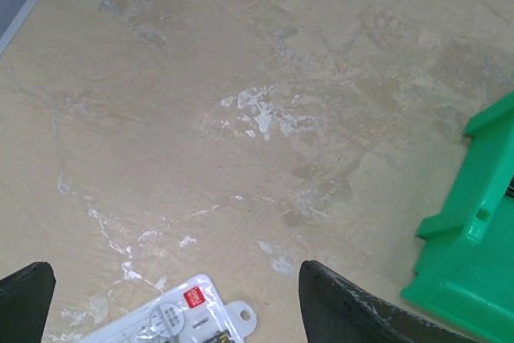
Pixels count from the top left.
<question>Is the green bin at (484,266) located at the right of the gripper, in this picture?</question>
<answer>Yes.</answer>
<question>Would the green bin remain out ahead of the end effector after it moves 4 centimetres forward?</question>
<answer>Yes.</answer>
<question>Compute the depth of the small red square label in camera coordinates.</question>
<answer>Around 32.0 centimetres.</answer>
